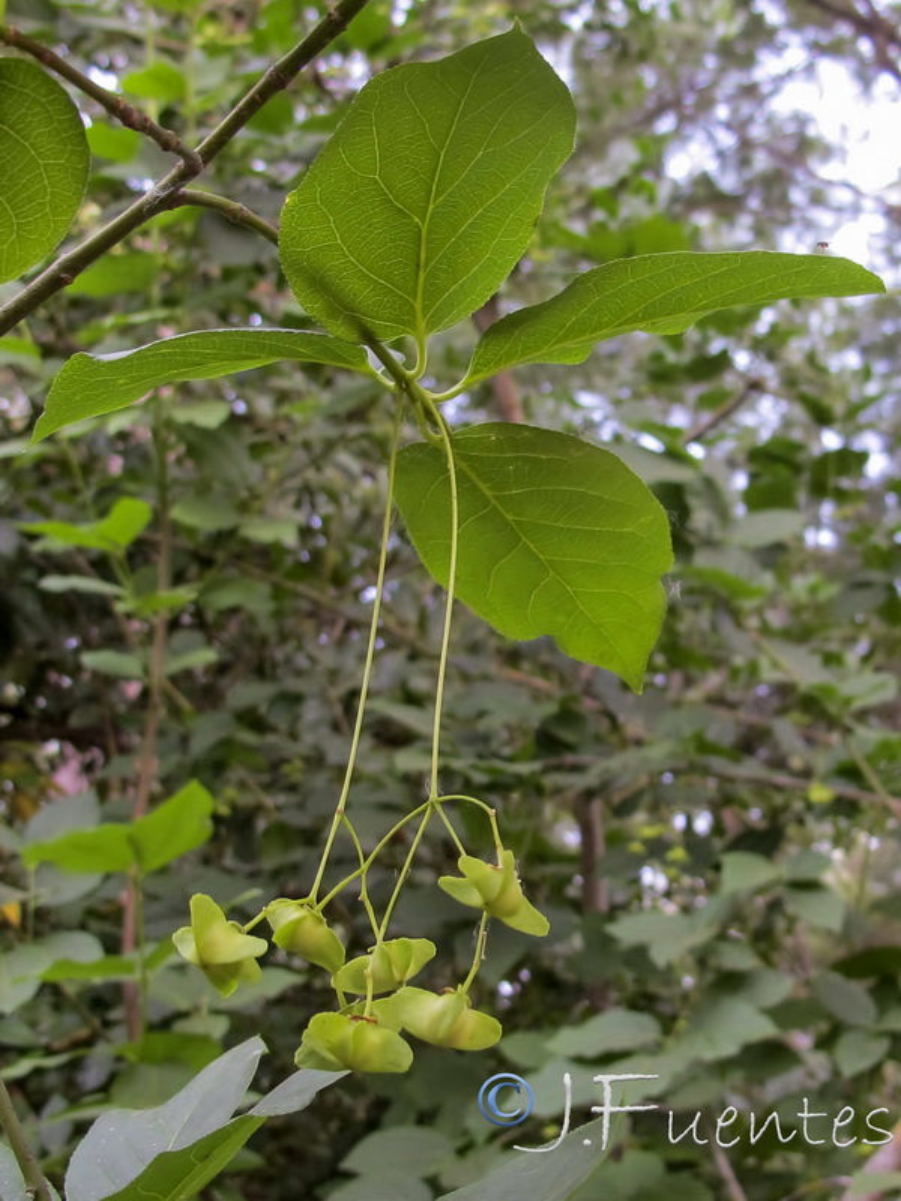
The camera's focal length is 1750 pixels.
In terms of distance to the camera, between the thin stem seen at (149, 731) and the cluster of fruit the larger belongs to the thin stem.
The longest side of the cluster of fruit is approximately 6.3 centimeters.
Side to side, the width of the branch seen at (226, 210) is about 0.3 centimeters.
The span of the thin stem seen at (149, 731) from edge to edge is 0.5 centimeters.
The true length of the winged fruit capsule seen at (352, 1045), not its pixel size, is 1.9 centimeters.
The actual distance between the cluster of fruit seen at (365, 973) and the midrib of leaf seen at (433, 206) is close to 13.9 centimeters.
